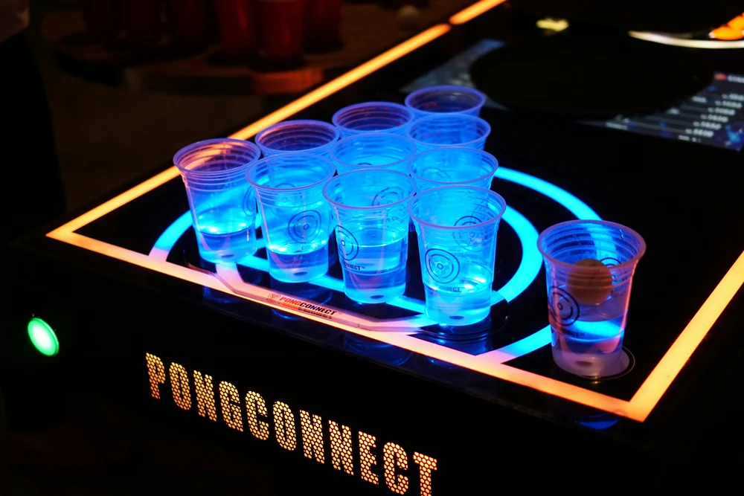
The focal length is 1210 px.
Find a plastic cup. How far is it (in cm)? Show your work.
Location: (589, 293)
Edges: (588, 376), (591, 221)
Size in the image = √((591 − 588)² + (376 − 221)²) = 155 px
Real size ≈ 13.5 cm
Distance from the camera = focal length × real size / size in the image = 1210 × 13.5 / 155 = 105.4 cm
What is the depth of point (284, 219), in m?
1.188
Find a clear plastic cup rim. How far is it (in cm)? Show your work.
Location: (595, 223)
Edges: (537, 244), (645, 246)
Size in the image = √((645 − 537)² + (246 − 244)²) = 108 px
Real size ≈ 9.3 cm
Distance from the camera = focal length × real size / size in the image = 1210 × 9.3 / 108 = 104.2 cm
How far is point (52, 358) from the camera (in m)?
1.329
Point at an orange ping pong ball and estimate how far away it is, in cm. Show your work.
Location: (590, 282)
Edges: (584, 304), (595, 259)
Size in the image = √((595 − 584)² + (304 − 259)²) = 46 px
Real size ≈ 3.9 cm
Distance from the camera = focal length × real size / size in the image = 1210 × 3.9 / 46 = 102.6 cm
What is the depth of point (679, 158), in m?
1.469
